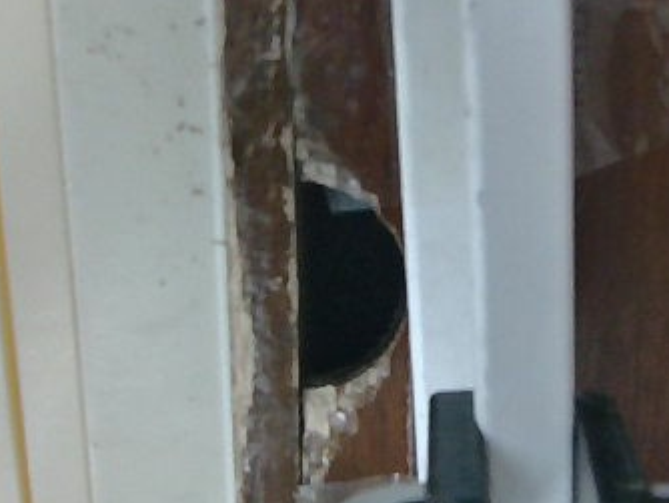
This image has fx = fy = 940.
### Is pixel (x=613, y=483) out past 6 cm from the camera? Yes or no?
Yes

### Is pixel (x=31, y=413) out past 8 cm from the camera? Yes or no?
Yes

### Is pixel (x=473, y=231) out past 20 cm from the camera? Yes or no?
No

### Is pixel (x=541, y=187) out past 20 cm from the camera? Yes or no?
No

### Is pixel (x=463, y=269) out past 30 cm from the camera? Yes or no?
No

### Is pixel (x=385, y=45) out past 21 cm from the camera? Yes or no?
No

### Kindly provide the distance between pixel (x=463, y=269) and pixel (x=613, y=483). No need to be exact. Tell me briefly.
Estimated: 5 cm.

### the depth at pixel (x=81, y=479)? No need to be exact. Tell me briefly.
Somewhere near 19 cm.

